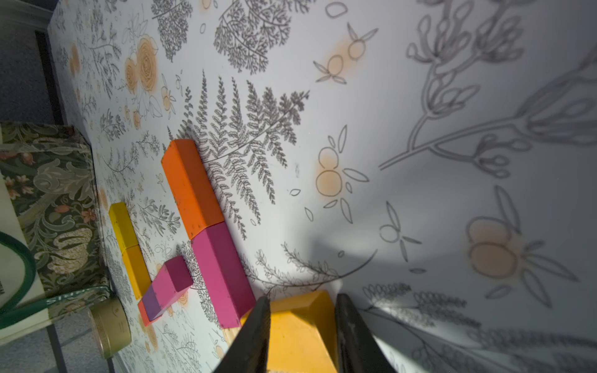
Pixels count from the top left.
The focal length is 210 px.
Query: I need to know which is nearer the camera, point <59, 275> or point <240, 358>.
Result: Closer: point <240, 358>
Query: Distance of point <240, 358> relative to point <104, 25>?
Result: Roughly 32.2 cm in a straight line.
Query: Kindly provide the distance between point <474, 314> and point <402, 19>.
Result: It's about 8.9 cm.
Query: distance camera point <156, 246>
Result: Approximately 23.1 cm.
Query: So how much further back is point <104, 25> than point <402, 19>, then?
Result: 15.6 cm.
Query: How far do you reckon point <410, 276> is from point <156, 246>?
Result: About 25.5 cm.
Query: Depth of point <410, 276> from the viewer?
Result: Around 7.5 cm.
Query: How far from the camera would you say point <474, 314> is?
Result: Estimated at 6.6 cm.
